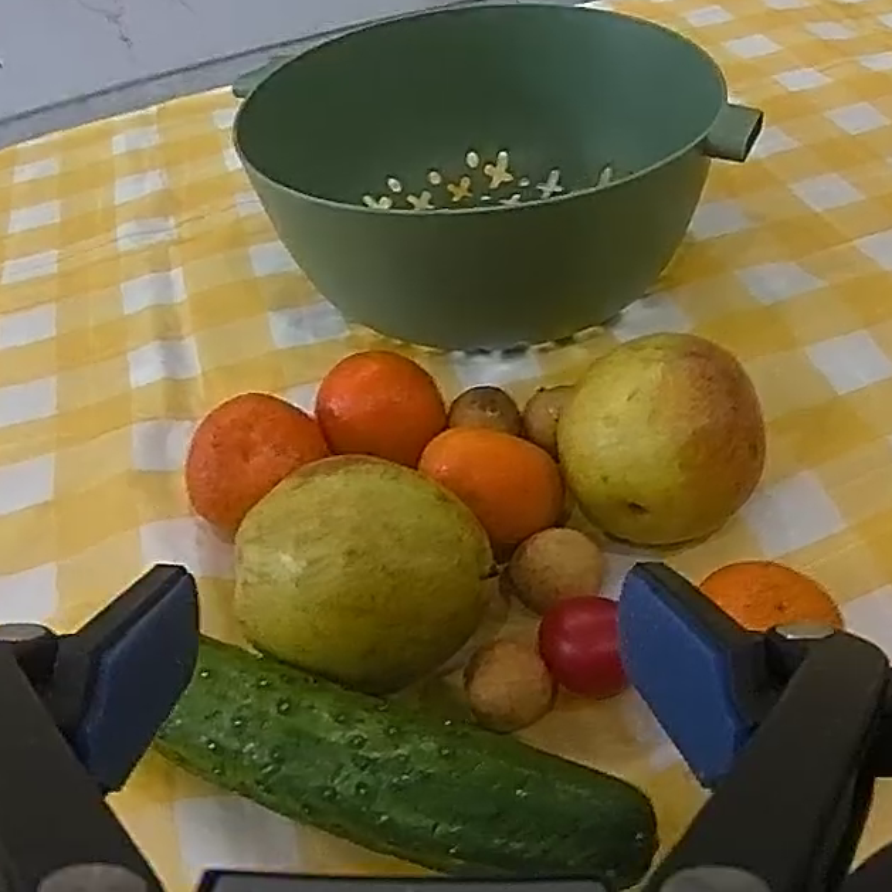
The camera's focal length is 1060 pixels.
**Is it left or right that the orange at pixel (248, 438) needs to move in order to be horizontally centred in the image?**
right

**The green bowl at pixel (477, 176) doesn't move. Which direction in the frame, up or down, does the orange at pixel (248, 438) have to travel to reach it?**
up

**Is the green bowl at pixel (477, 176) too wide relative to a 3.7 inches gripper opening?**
Yes

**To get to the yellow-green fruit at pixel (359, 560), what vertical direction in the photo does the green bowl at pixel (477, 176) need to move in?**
down

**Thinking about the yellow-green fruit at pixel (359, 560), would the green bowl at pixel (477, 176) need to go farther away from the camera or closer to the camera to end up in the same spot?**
closer

